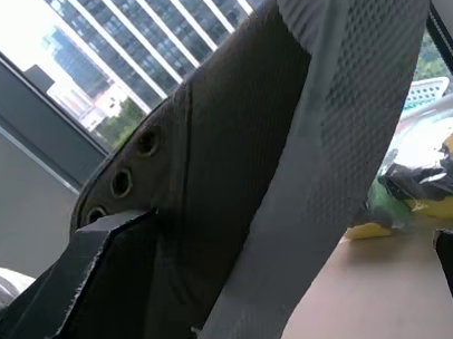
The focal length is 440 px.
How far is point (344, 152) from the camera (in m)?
0.091
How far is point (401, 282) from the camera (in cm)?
42.9
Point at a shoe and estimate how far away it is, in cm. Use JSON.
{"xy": [311, 123], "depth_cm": 9.0}
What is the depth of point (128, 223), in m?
0.084
